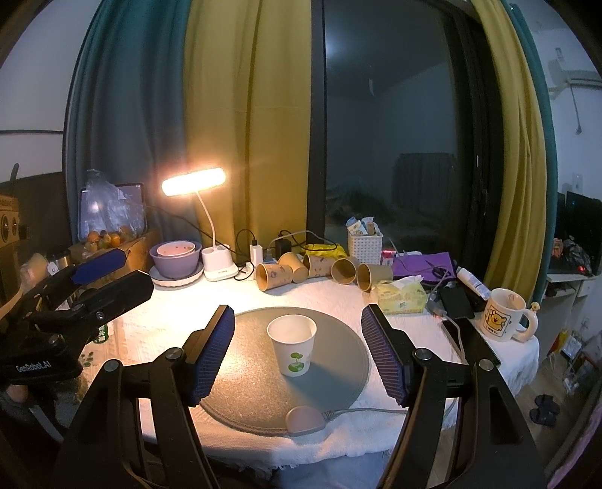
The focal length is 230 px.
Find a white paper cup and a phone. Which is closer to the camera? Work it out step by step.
White paper cup: at (291, 333), depth ≈ 35.3 cm
Phone: at (477, 348), depth ≈ 30.7 cm
Comparison: 30.7 < 35.3
Closer to the camera: phone
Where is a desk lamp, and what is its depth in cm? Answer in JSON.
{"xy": [218, 263], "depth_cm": 67.5}
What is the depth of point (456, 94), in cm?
79.4
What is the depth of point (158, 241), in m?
0.683
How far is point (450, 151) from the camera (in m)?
0.891
